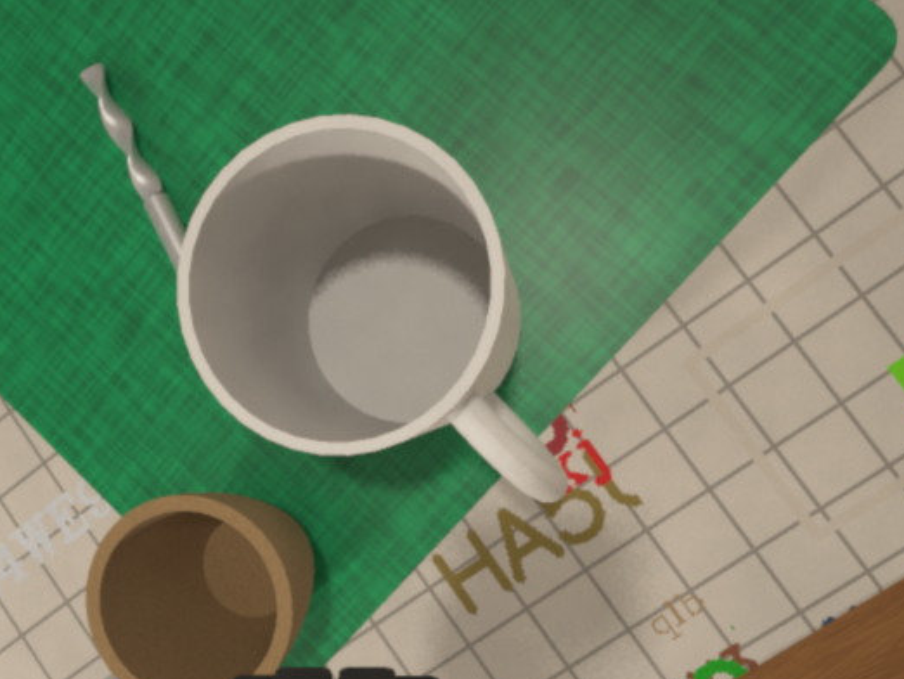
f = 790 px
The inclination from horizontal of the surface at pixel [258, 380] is 90 degrees.
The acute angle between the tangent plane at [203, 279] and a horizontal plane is 90 degrees.
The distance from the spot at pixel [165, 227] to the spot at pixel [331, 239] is 66 mm.
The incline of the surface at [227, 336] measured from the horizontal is 90 degrees.
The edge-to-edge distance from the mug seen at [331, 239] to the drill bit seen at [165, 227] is 33 mm.
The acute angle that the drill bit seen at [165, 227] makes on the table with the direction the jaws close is 62 degrees.
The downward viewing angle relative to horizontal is 82 degrees.
